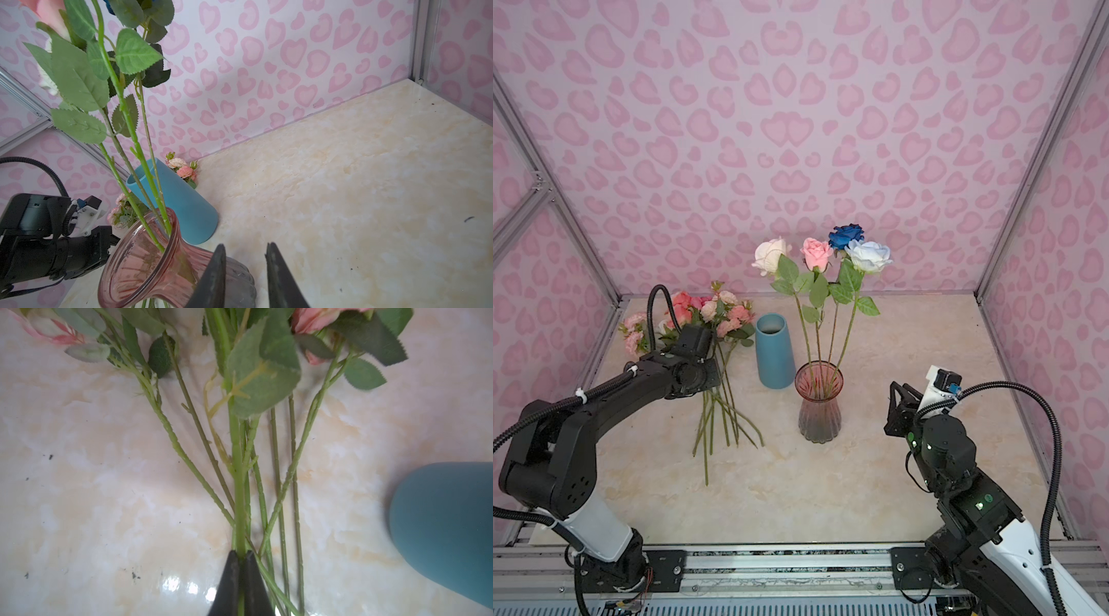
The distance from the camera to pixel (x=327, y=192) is 365 mm.
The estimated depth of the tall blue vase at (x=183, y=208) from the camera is 365 mm.
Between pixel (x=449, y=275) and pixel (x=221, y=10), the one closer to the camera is pixel (x=449, y=275).
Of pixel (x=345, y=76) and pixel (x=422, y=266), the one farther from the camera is pixel (x=345, y=76).
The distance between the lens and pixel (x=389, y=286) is 234 mm.
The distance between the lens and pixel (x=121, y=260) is 201 mm.
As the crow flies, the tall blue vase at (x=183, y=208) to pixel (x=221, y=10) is 477 mm.
